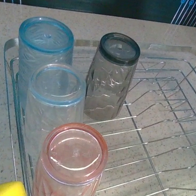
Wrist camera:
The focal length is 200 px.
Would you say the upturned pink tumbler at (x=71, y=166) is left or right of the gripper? Left.
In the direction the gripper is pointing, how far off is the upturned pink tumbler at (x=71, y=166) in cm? Approx. 7.1 centimetres.
